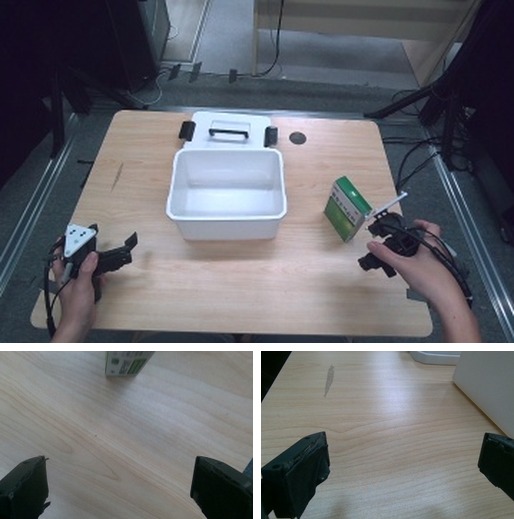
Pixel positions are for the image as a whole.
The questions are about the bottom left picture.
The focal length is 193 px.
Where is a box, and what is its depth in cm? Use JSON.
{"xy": [128, 361], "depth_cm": 13.1}
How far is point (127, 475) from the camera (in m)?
0.177
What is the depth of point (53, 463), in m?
0.172
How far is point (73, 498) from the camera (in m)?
0.178
